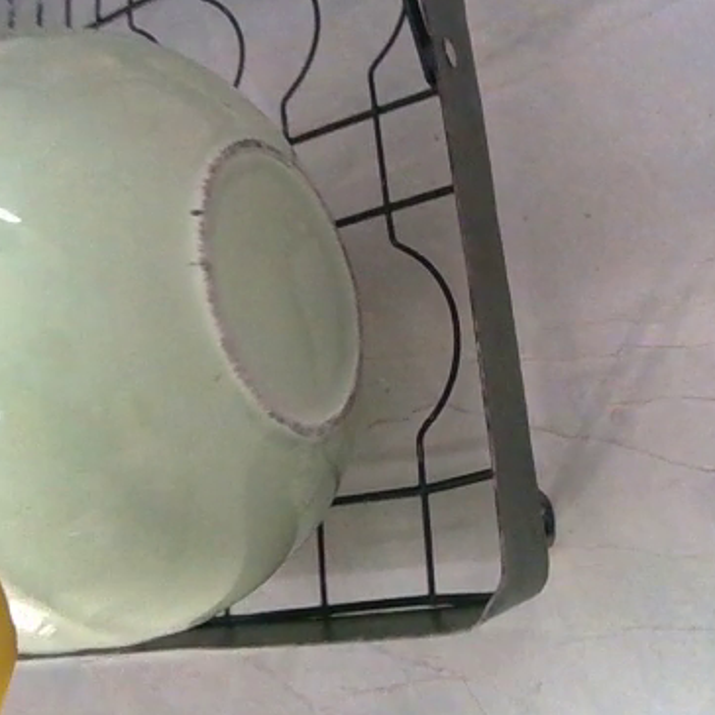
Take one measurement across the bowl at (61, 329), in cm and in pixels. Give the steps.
Physical size ≈ 12.9 cm
Edge pixels: (30, 38), (88, 647)
Size in the image = sqrt((88 - 30)^2 + (647 - 38)^2) = 612 px
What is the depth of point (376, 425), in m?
0.267
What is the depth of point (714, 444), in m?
0.222
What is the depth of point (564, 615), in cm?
22.9
